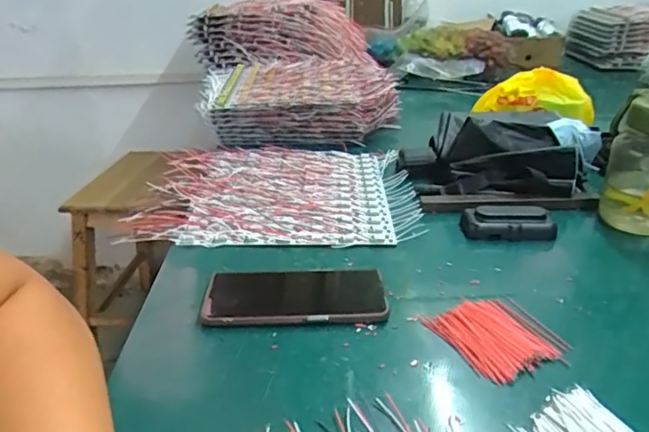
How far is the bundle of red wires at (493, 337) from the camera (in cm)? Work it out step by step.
Edges: (419, 318), (567, 349)
True span ≈ 12.9 cm
Apparent span = sqrt((567 - 419)^2 + (349 - 318)^2) = 151 px
Focal length ≈ 510 px
Distance from the camera = focal length * true span / apparent span = 510 * 12.9 / 151 = 43.6 cm
